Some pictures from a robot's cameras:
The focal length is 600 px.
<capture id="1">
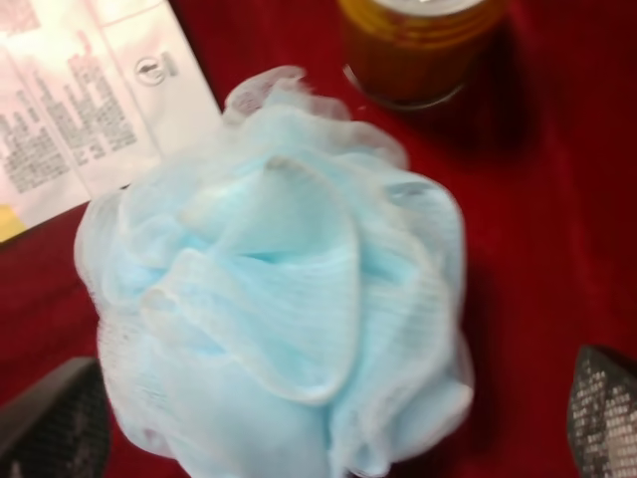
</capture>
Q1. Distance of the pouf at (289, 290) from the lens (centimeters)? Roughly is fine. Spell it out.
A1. Seventeen centimetres

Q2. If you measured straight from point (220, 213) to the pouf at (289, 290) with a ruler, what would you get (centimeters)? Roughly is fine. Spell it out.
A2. Three centimetres

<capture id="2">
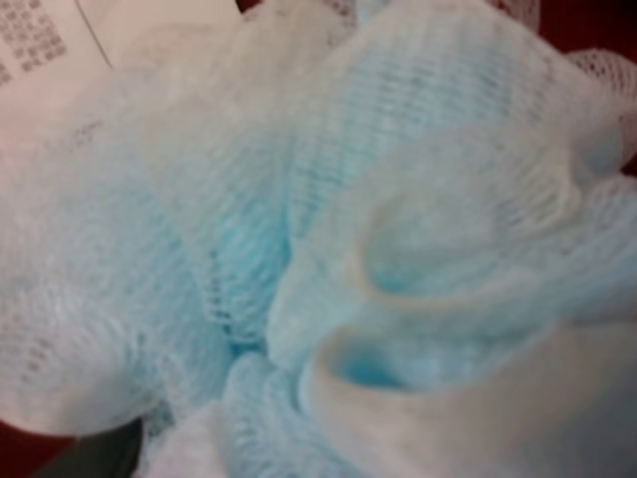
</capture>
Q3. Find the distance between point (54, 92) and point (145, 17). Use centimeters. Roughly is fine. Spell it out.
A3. Three centimetres

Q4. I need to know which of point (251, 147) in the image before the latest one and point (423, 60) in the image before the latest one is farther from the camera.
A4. Point (423, 60) in the image before the latest one

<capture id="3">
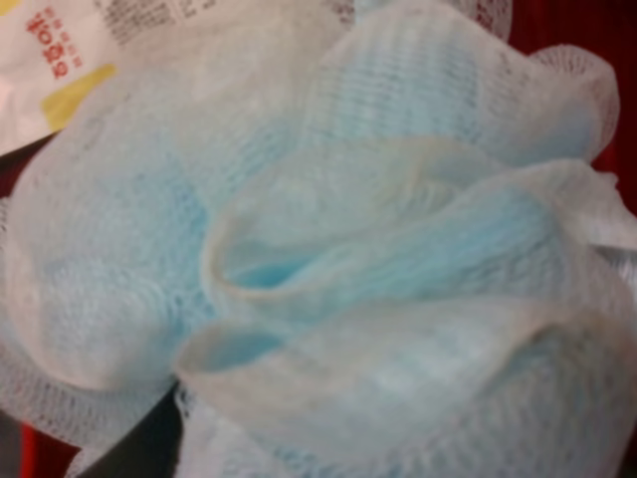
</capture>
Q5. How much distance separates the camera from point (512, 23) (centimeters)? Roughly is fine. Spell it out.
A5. Twenty-three centimetres

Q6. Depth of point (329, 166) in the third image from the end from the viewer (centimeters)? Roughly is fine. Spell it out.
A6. Eighteen centimetres

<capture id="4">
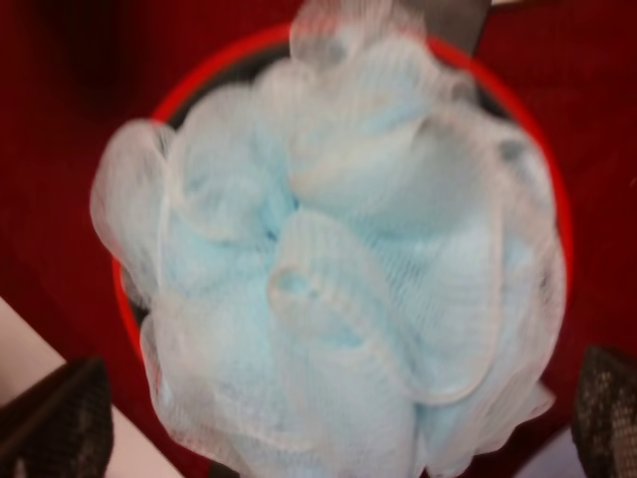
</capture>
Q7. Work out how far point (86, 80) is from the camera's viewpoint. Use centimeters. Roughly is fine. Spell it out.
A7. Twenty-six centimetres

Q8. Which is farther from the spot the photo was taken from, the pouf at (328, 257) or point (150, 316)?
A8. Point (150, 316)

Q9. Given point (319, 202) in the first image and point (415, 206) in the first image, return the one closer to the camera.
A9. Point (319, 202) in the first image

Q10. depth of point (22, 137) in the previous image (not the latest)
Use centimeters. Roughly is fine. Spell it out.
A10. Twenty-six centimetres

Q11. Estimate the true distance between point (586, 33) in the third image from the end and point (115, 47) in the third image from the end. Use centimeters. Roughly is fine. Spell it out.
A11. Ten centimetres

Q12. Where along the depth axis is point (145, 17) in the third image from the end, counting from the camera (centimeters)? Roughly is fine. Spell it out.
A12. Thirteen centimetres

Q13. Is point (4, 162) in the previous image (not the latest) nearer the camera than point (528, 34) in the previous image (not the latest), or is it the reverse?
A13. Point (528, 34) in the previous image (not the latest)

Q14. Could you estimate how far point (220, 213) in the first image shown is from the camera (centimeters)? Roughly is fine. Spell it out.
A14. Seventeen centimetres

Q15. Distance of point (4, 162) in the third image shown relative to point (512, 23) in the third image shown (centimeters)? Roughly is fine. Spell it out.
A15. Twenty-two centimetres

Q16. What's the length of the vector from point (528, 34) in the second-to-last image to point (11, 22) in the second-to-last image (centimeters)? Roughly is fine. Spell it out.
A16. Twenty-one centimetres

